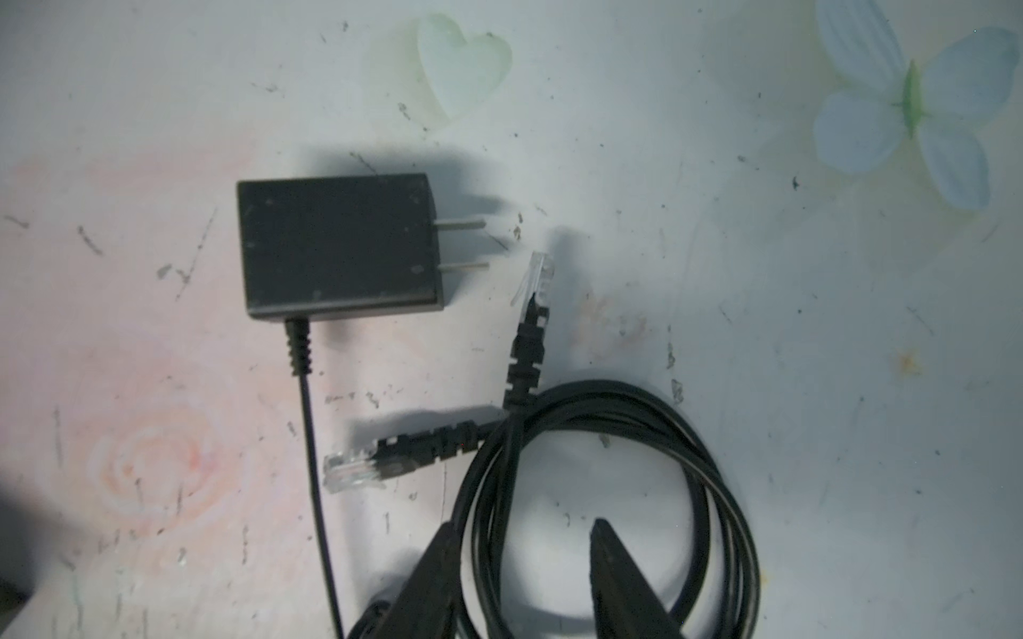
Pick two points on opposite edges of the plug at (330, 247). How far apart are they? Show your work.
Actual span ≈ 5.1 cm
Opposite edges: (241, 252), (438, 242)
Span in the image = √((438 - 241)² + (252 - 242)²) = 197 px
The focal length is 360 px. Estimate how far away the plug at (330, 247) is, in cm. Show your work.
Distance from the camera = focal length × actual span / span in the image = 360 × 5.1 / 197 = 9.3 cm
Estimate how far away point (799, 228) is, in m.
0.14
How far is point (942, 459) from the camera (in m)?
0.15
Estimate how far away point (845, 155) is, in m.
0.15
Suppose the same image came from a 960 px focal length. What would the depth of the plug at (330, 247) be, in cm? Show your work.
Distance from the camera = focal length × actual span / span in the image = 960 × 5.1 / 197 = 24.9 cm
